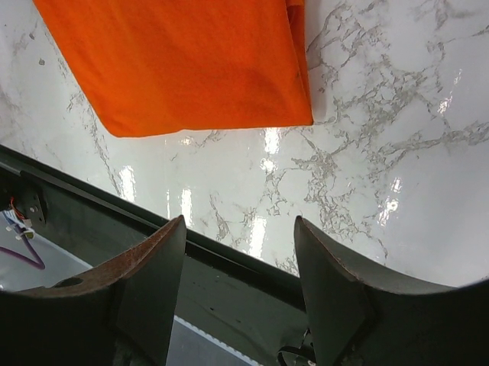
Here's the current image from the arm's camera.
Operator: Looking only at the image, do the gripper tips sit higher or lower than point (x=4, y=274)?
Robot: Higher
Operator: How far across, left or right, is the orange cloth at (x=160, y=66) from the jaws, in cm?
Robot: Left by 5.8 centimetres
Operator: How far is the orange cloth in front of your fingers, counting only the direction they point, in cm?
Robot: 12.8 centimetres
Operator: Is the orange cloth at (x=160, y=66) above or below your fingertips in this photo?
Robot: Above
